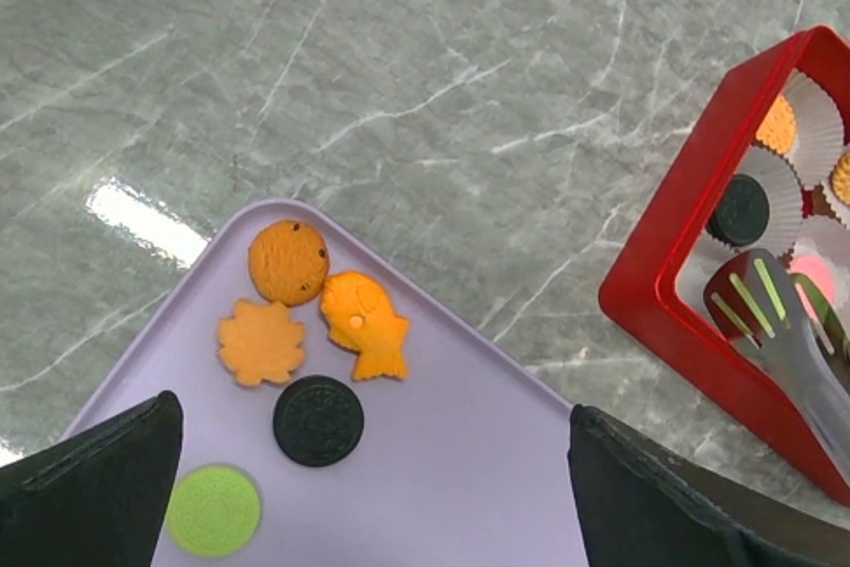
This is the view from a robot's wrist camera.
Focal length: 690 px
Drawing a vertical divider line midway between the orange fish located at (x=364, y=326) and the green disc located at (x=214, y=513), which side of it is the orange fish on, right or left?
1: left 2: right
2
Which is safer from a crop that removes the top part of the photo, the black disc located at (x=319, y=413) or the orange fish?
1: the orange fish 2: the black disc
2
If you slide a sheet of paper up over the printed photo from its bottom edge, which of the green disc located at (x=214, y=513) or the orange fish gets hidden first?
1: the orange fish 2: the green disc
2
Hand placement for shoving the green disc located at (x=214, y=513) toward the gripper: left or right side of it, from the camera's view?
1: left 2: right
1
